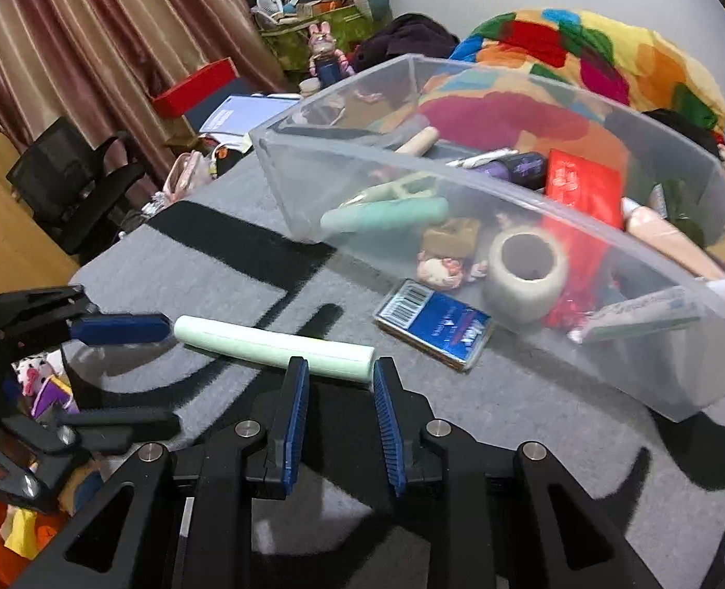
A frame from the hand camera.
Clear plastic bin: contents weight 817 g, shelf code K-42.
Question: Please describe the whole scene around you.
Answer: My gripper is over a grey fabric surface with bold black markings, where a pale green cylinder and a small blue packet lie near a clear plastic bin holding assorted small items. Another black gripper with a blue pad reaches in from the left. Behind are a multicoloured cloth, a dark office chair, shiny brownish curtains and some clutter.

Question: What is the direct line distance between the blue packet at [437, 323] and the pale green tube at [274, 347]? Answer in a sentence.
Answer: Taking depth into account, the blue packet at [437, 323] and the pale green tube at [274, 347] are 7 cm apart.

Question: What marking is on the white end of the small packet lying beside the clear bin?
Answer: A barcode

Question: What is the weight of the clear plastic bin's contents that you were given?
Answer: 817 g

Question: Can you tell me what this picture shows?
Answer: It shows black gripper fingers with blue pads around a pale stick-like object on a patterned fabric surface, next to a clear plastic bin of small items.

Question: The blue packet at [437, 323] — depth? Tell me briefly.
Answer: The blue packet at [437, 323] sits 14 cm from the camera.

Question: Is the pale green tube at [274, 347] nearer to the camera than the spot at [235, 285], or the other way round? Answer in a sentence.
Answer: In the depth comparison of the spot at [235, 285] and the pale green tube at [274, 347], the closer one is the pale green tube at [274, 347].

